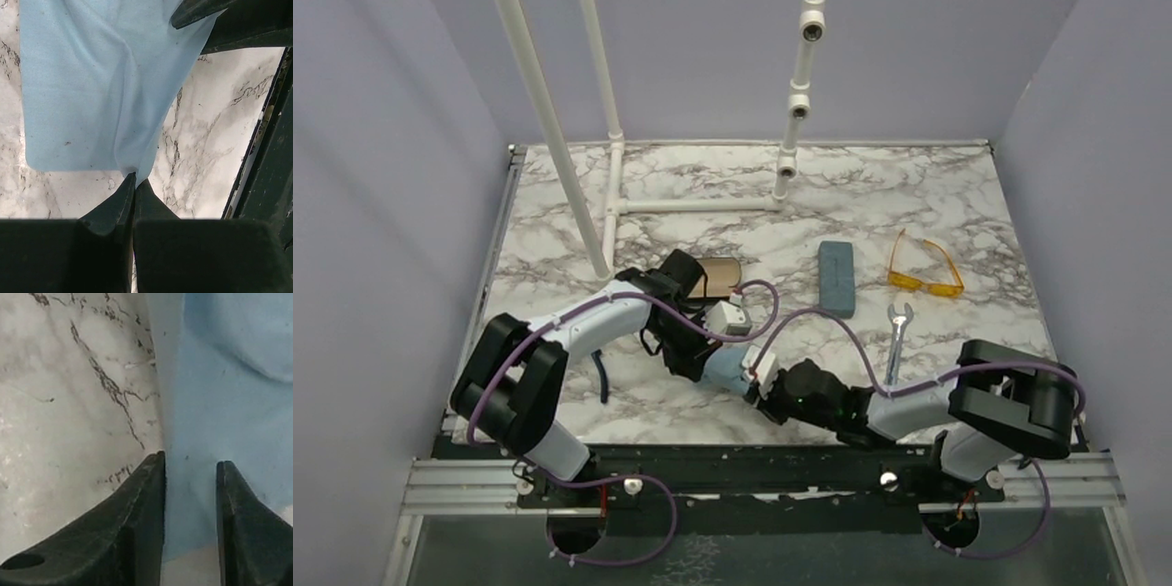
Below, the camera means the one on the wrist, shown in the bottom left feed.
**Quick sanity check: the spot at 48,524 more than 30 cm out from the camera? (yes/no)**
no

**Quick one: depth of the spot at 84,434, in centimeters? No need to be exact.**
16

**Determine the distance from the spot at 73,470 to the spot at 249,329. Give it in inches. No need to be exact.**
3

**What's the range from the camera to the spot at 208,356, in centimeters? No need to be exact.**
16

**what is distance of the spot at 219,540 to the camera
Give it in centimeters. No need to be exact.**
14

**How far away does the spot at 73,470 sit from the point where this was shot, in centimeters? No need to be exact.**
16

